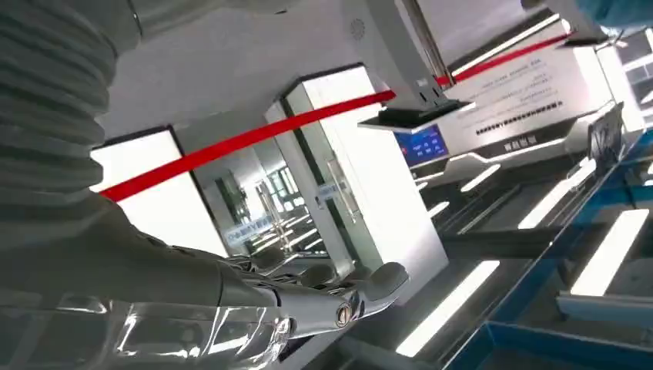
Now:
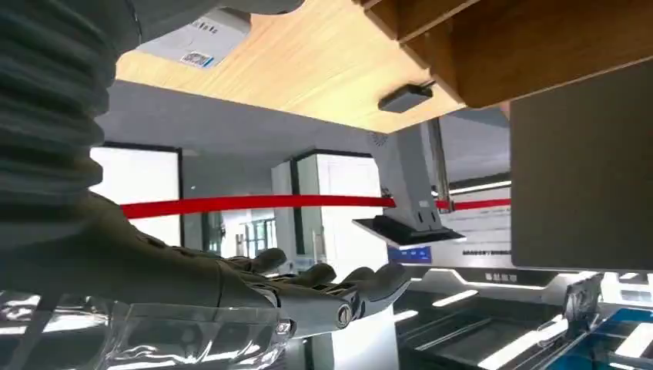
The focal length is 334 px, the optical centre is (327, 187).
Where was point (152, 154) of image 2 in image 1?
[148, 138]
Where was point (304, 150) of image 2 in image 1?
[289, 83]
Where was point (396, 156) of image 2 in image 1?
[379, 40]
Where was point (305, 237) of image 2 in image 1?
[320, 166]
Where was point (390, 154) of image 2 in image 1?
[373, 40]
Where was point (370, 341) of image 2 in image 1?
[412, 239]
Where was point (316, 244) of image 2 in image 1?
[333, 170]
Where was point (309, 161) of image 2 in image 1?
[297, 92]
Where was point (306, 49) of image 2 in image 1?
out of view
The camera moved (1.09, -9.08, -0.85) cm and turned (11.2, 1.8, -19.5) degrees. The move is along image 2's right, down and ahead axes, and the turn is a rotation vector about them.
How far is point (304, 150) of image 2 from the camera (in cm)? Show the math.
In image 1: (289, 83)
Lens distortion: small
Corrected for the turn = (289, 83) rotated by (-11.2, -1.8, 19.5) degrees = (305, 142)
Parallax in y = 142 − 150 = -8 px, too small to triangulate
Depth ≈ 363.3 cm
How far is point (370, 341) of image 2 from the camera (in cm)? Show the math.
In image 1: (412, 239)
Lens distortion: small
Corrected for the turn = (412, 239) rotated by (-11.2, -1.8, 19.5) degrees = (371, 333)
Parallax in y = 333 − 341 = -8 px, too small to triangulate
Depth ≈ 357.3 cm
